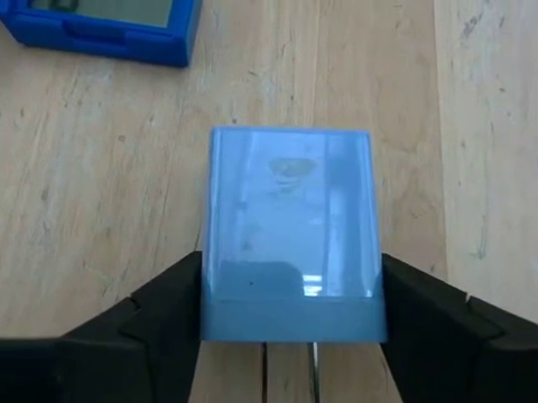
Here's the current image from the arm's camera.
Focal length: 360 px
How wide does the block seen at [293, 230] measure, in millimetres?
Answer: 42 mm
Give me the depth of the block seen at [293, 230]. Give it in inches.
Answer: 3.4 in
